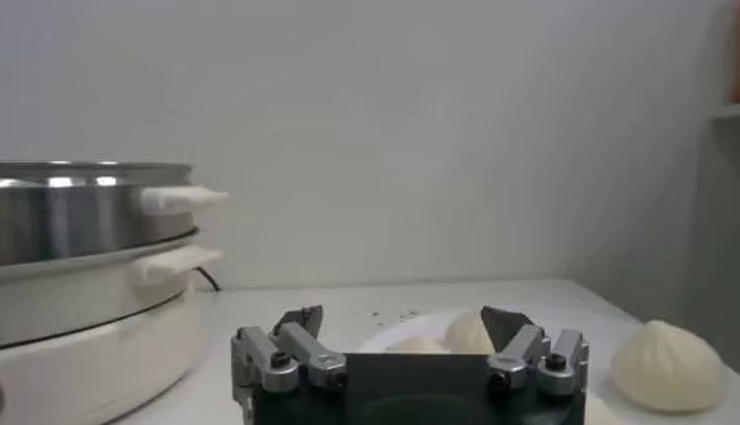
Q: Work out how far the spot at pixel <475, 42> is from the camera's viewpoint. No need to be exact. Tell me briefly.
A: I'd say 681 millimeters.
Q: What distance is there between the spot at pixel <262, 122> and the spot at pixel <103, 334>? No need to be exact. Tell me briefly.
A: Roughly 461 millimeters in a straight line.
Q: camera to the spot at pixel <603, 109> distance pls
No need to be exact. Tell me briefly.
A: Roughly 686 millimeters.
Q: closer to camera: the spot at pixel <175, 157> or the spot at pixel <523, 421>? Tell me briefly.
A: The spot at pixel <523, 421> is nearer.
Q: what is distance of the spot at pixel <45, 150> to the camera
No need to be exact. Tell me briefly.
A: Its depth is about 763 millimeters.
Q: Relative to the camera, is the spot at pixel <103, 334> farther off than the spot at pixel <262, 122>? Answer yes or no.
A: No
Q: What distance separates the spot at pixel <603, 109> from the spot at pixel <523, 421>? No need to be exact. Tell me briefly.
A: Straight line: 699 millimeters.
